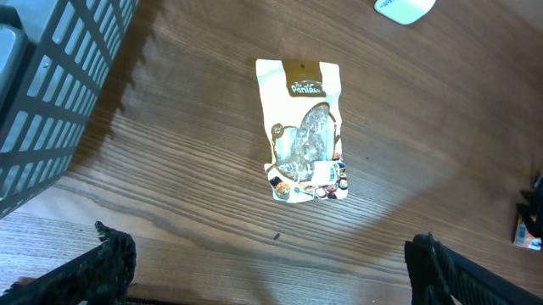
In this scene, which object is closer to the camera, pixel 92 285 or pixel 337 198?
pixel 92 285

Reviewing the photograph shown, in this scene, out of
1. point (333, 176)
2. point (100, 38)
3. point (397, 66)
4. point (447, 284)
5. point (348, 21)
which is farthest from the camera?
point (397, 66)

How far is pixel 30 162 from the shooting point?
0.750 feet

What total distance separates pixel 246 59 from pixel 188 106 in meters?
0.115

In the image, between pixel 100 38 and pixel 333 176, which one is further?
pixel 333 176

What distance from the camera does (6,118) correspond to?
0.168 meters

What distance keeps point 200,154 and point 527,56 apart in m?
0.787

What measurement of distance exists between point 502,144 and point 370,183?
377 mm

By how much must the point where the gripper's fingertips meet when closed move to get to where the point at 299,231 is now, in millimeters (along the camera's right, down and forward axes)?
(45, 97, 363)

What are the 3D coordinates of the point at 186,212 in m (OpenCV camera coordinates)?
(-0.125, 0.086, 0.398)

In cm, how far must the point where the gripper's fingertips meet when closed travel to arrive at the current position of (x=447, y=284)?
5.3

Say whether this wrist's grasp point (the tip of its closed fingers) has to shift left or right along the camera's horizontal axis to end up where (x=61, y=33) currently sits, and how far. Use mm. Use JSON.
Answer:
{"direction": "left", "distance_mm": 150}

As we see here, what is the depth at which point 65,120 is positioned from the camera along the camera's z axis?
10.68 inches

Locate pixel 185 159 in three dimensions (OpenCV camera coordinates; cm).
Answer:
(-12.6, 0.9, 39.7)

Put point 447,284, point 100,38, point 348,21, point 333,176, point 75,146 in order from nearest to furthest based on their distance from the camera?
point 447,284 → point 100,38 → point 75,146 → point 333,176 → point 348,21

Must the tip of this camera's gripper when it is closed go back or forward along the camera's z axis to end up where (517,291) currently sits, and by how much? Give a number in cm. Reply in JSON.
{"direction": "back", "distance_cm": 3.6}

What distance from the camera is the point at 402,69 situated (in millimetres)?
526

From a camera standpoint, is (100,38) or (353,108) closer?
(100,38)

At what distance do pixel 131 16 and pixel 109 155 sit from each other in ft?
0.622

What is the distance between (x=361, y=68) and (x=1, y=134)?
0.484m

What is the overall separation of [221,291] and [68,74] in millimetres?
348

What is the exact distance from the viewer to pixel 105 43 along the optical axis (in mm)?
298

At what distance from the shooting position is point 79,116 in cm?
30.8

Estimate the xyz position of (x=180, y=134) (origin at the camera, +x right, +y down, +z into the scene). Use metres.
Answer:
(-0.132, -0.027, 0.394)

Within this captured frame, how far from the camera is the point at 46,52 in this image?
7.23 inches

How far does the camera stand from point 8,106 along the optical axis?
0.166 metres

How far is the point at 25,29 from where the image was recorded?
6.45 inches
